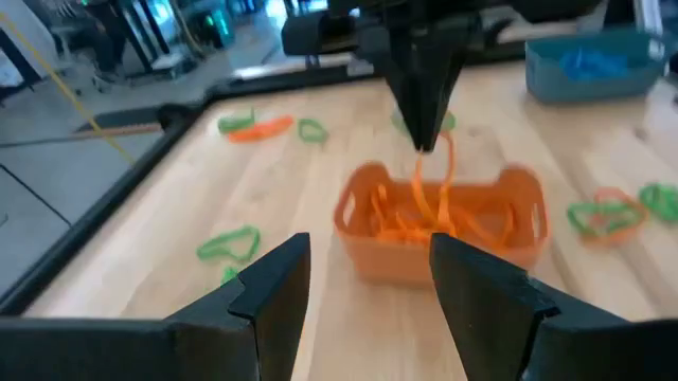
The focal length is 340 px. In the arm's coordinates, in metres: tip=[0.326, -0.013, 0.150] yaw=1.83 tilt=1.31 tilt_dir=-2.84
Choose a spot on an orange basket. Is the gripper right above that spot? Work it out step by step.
Orange basket: at (389, 260)
Where the gripper would land: below the picture
Error right in the picture ≈ 0.005 m
Error up in the picture ≈ 0.102 m
Picture right, in the arm's axes = (cos(yaw), sin(yaw)) = (cos(1.83), sin(1.83)) = (-0.256, 0.967)
Picture up, in the arm's axes = (-sin(yaw), cos(yaw)) = (-0.967, -0.256)
Move = error right × picture right + error up × picture up = 0.005 × (-0.256, 0.967) + 0.102 × (-0.967, -0.256) = (-0.100, -0.021) m
Goal = tip + move = (0.326, -0.013) + (-0.100, -0.021) = (0.226, -0.034) m
Length of the move = √((-0.100)² + (-0.021)²) = 0.102 m
Lined up (within 0.02 m)? 0.102 ≥ 0.02, so no
